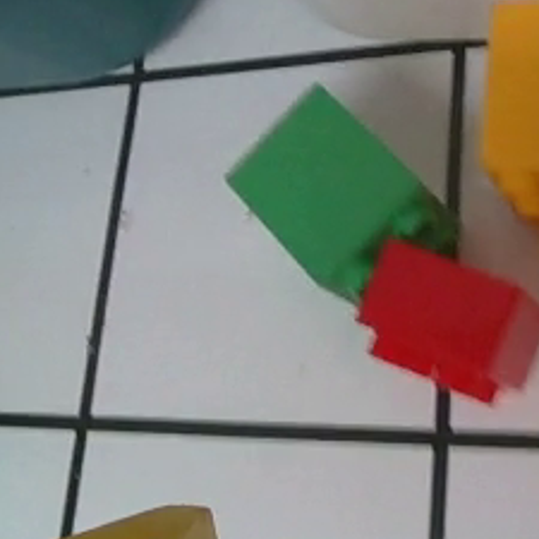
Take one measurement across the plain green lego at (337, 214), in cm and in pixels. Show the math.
Physical span ≈ 3.1 cm
Endpoints: (294, 258), (394, 158)
Span in the image = √((394 - 294)² + (258 - 158)²) = 141 px
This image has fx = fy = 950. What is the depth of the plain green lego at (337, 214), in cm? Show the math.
Distance = focal length × physical span / span in the image = 950 × 3.1 / 141 = 20.9 cm
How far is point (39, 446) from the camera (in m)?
0.252
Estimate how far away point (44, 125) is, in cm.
28.6
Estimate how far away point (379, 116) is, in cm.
24.8
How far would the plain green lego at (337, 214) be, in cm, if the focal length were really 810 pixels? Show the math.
Distance = focal length × physical span / span in the image = 810 × 3.1 / 141 = 17.8 cm
